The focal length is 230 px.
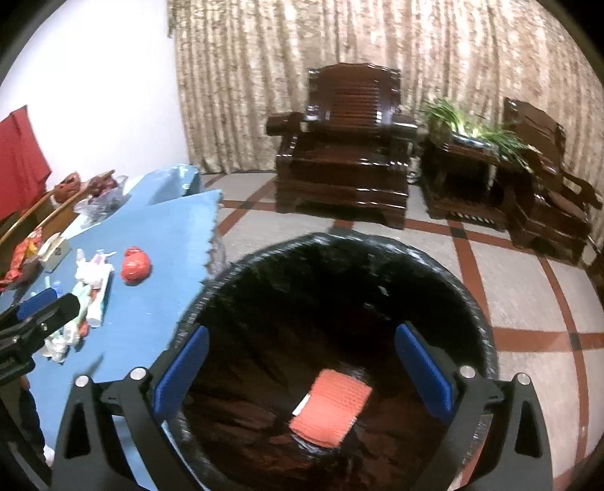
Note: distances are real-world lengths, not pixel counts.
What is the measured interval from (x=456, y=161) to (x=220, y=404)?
1537 mm

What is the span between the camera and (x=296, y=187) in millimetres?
1333

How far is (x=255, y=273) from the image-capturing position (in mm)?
297

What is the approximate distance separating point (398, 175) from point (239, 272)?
108.4 centimetres

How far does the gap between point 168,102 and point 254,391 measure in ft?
9.05

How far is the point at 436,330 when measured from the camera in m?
0.25

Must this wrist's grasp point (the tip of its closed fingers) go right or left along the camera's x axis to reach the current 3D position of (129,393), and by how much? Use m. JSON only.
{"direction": "left", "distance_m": 0.056}

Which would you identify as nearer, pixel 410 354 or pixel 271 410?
pixel 410 354

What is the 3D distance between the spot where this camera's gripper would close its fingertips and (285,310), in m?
0.21

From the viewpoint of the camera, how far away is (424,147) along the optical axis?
1489mm

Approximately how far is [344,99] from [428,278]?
1687 mm

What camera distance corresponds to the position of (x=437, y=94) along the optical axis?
118.9 cm

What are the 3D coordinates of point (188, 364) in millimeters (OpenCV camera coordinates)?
(-47, 44, 80)

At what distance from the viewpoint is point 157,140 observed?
1.83 m

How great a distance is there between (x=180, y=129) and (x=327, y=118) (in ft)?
5.65

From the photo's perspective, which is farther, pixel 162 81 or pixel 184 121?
pixel 184 121

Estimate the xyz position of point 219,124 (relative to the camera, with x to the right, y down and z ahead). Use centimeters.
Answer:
(-85.1, -138.1, 201.3)

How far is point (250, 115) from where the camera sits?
1.91 meters

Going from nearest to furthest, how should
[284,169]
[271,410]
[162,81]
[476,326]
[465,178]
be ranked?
[476,326]
[271,410]
[284,169]
[465,178]
[162,81]

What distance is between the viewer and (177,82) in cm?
177.1

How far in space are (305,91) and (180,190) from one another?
1416mm

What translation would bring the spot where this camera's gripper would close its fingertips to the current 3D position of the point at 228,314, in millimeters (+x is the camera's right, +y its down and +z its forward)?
(-93, 35, 145)

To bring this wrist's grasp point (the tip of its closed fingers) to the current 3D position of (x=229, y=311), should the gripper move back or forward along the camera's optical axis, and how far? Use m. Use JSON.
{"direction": "forward", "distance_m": 0.145}

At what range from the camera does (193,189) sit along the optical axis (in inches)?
40.36

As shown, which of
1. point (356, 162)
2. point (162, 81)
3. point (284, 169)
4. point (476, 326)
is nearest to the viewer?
point (476, 326)

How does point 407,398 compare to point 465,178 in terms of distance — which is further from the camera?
point 465,178

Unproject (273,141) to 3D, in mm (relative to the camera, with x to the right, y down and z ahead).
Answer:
(-272, -1123, 2043)
